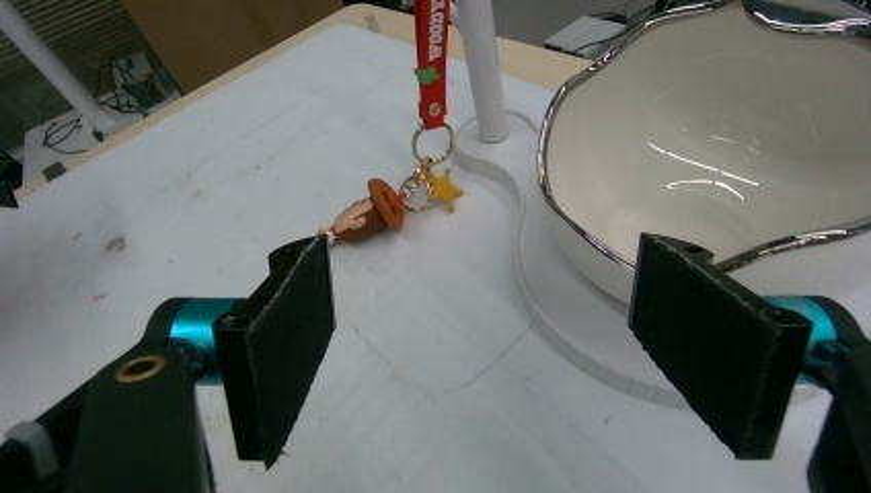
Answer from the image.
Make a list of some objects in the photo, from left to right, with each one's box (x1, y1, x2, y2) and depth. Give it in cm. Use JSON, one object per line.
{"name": "keychain with red strap", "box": [320, 0, 462, 242], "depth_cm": 26.8}
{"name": "white ceramic bowl", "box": [538, 2, 871, 302], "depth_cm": 21.0}

